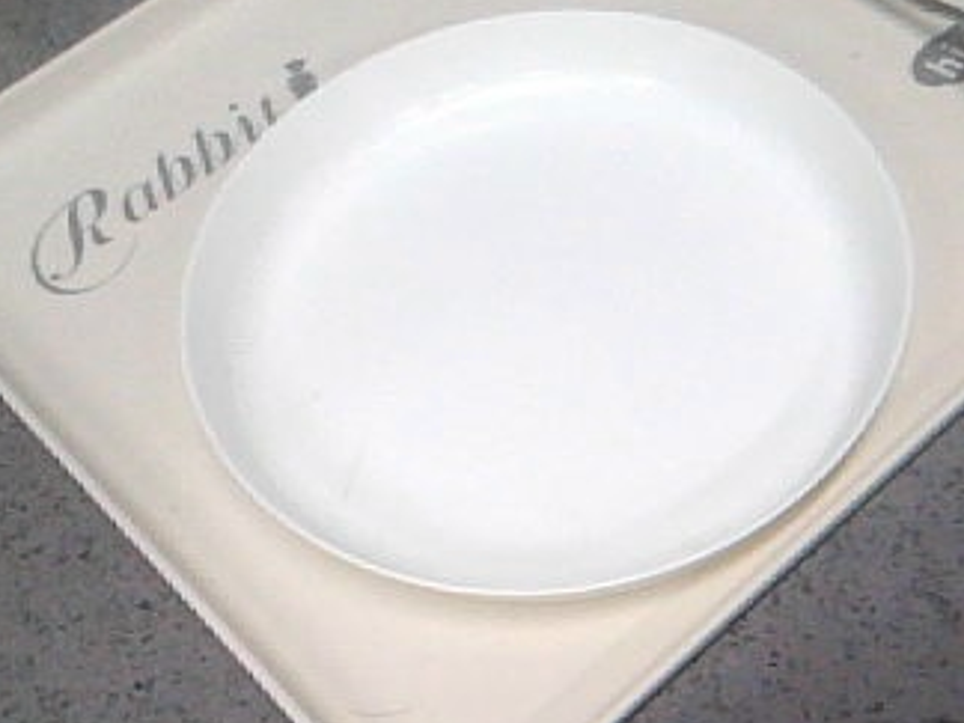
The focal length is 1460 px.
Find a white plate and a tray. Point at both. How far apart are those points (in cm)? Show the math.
White plate: pixel (551, 293), depth ≈ 38.6 cm
Tray: pixel (43, 218), depth ≈ 41.5 cm
Offset in the image plane ≈ 14.7 cm
Depth offset = 41.5 − 38.6 = 2.9 cm
Total distance = √(offset in the image plane² + depth offset²) = √(14.7² + 2.9²) = 15.0 cm
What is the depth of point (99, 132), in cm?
42.9
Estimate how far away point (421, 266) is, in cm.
39.3
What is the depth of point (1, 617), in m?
0.355
